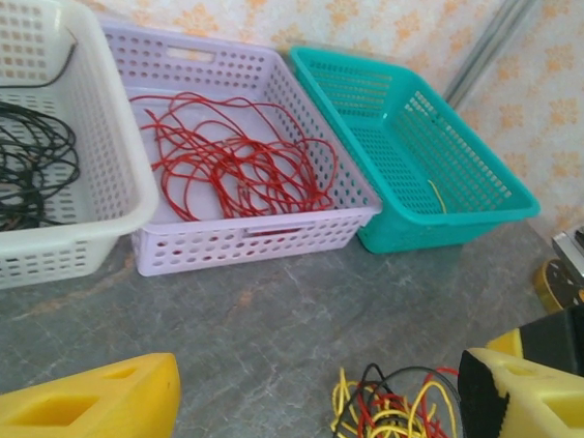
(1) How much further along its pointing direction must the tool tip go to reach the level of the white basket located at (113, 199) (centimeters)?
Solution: The approach depth from the fingertips to the white basket located at (113, 199) is about 24.8 cm.
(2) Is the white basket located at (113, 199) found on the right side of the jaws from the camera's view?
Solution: no
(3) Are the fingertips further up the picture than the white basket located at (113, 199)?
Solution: No.
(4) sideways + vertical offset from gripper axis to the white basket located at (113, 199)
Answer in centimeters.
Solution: To line the gripper up with the white basket located at (113, 199) in its own frame, it should move 17.4 cm left and 6.2 cm down.
